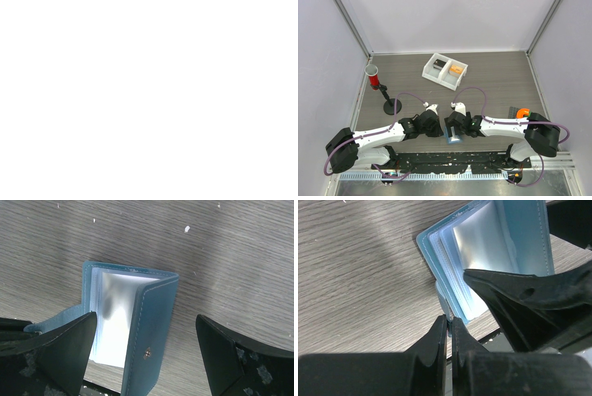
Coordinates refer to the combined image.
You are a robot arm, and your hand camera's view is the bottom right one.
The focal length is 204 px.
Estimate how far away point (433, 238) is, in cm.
16.6
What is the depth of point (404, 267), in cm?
17.2
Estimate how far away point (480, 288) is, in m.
0.150
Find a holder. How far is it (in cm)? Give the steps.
Pixel: (520, 235)
Edges: (436, 281), (547, 217)
Size in pixels = sqrt((547 - 436)**2 + (281 - 217)**2) = 128 px
True size ~ 10.3 cm
Depth = focal length * true size / size in pixels = 204 * 10.3 / 128 = 16.4 cm
